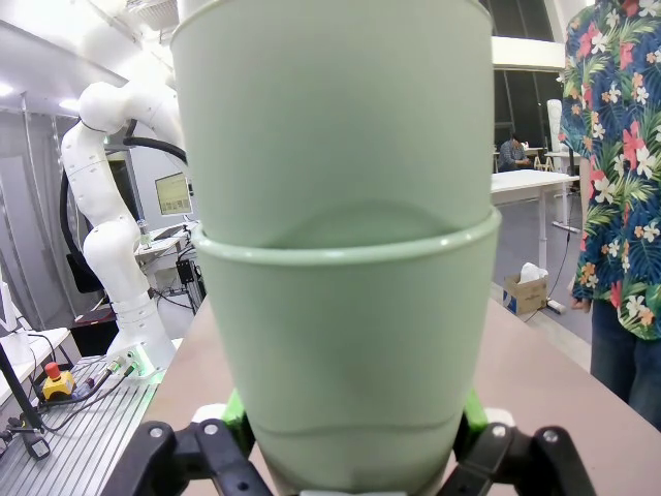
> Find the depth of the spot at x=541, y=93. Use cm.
524.7 centimeters
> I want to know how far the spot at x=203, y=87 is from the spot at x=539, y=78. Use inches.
275.9 inches
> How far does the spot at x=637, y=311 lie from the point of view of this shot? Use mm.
476 millimeters
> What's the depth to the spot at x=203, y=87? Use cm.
6.1 centimeters
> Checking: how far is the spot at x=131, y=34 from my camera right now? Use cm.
253.8 centimeters
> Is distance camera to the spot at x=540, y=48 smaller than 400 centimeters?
No
